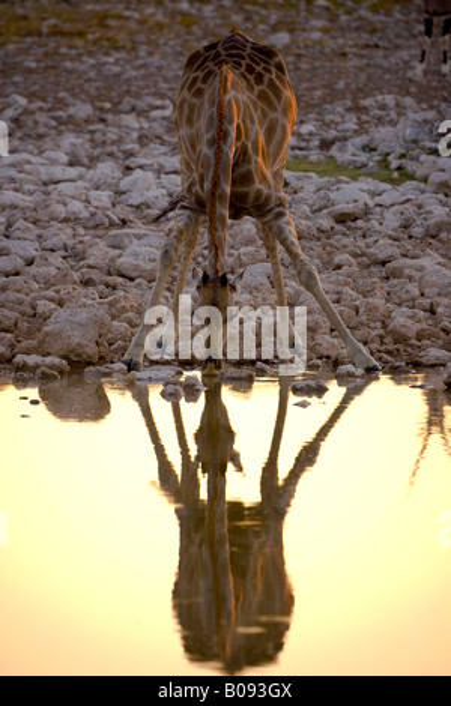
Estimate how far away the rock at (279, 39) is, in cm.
2023.4
